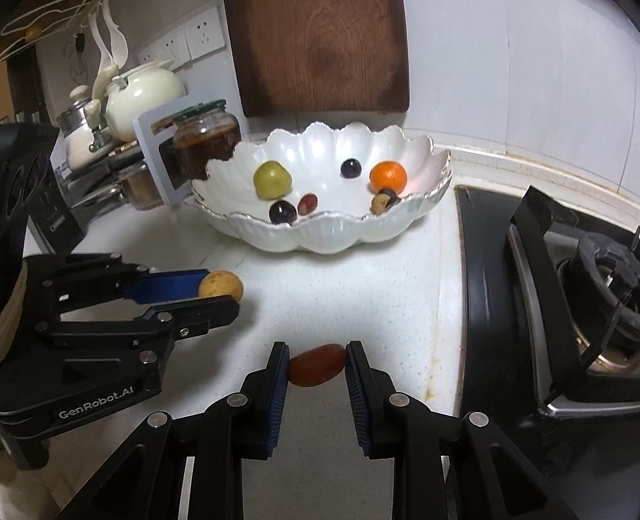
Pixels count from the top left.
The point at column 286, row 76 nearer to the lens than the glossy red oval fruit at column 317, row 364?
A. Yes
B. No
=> B.
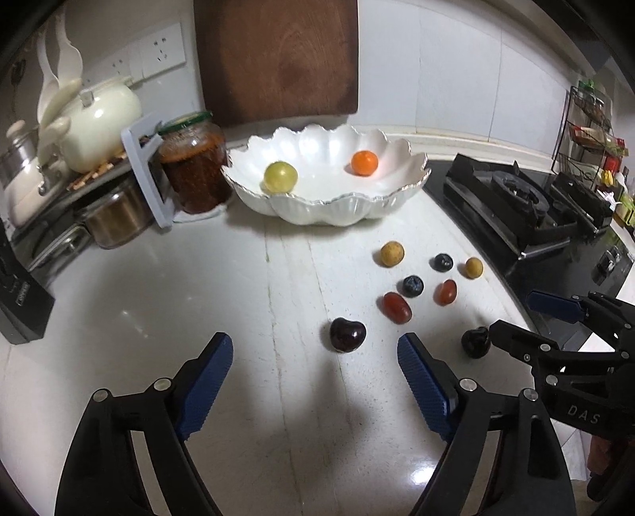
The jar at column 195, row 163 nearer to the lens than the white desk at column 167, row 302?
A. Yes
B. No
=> B.
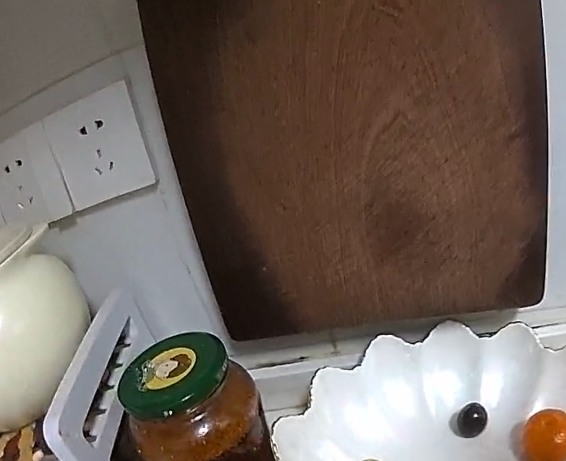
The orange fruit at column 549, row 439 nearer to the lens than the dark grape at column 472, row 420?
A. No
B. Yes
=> B.
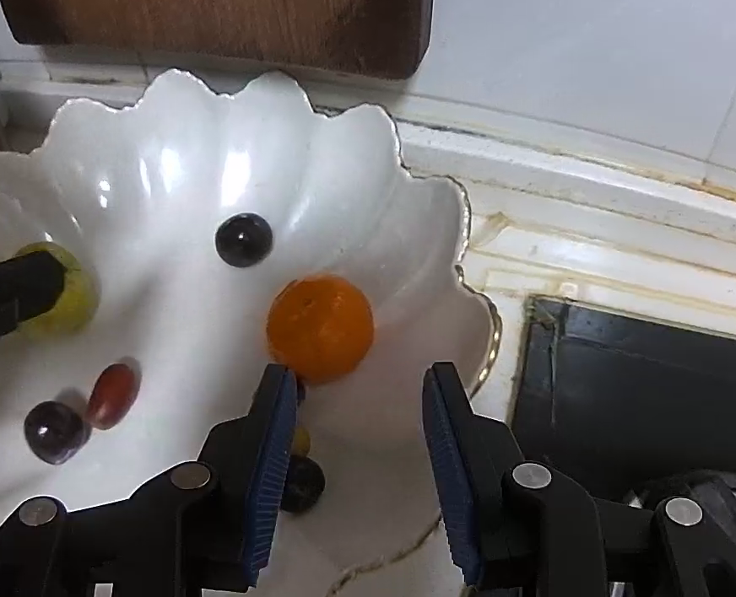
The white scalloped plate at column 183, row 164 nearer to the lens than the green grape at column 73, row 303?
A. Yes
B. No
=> B.
